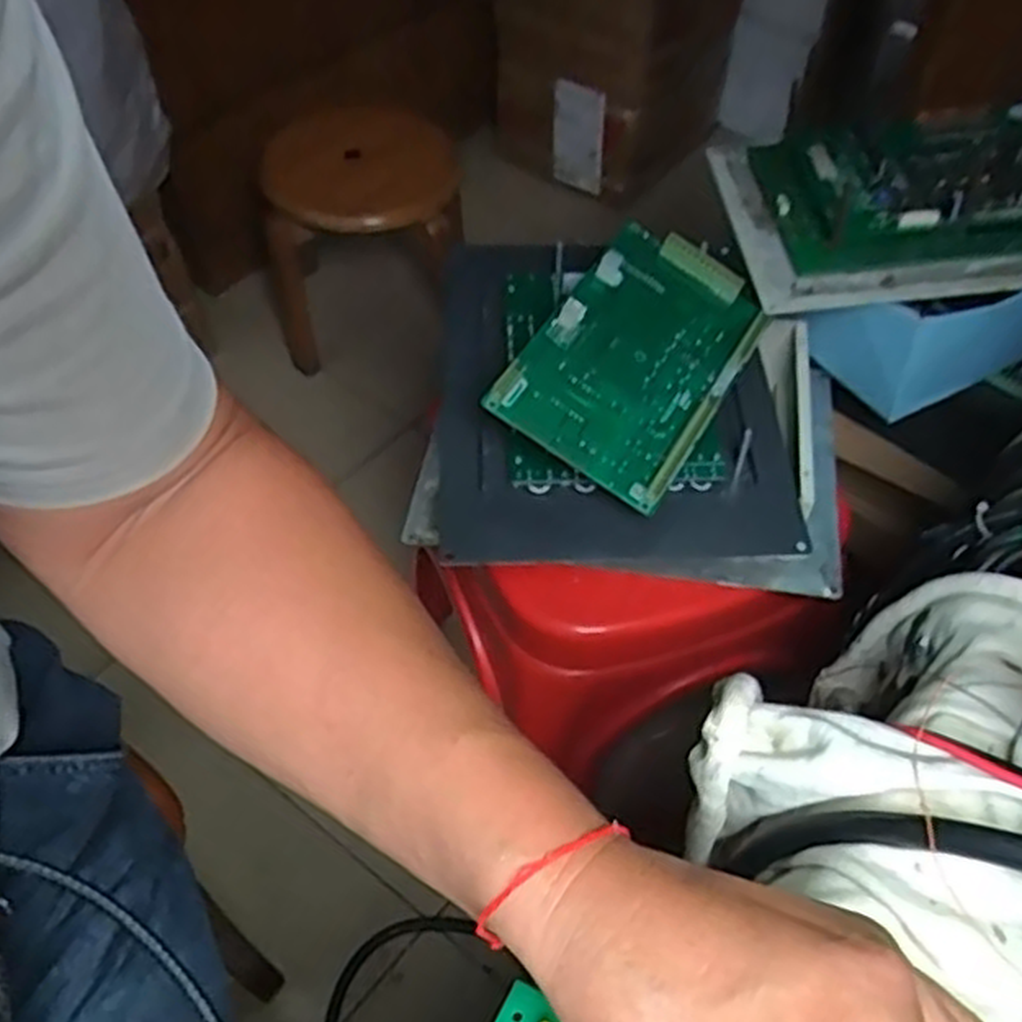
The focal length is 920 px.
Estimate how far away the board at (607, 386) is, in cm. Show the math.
Edges: (703, 250), (561, 462)
Physical span ~ 16.2 cm
Apparent span = sqrt((703 - 561)**2 + (462 - 250)**2) = 255 px
Distance from the camera = focal length * physical span / apparent span = 920 * 16.2 / 255 = 58.4 cm
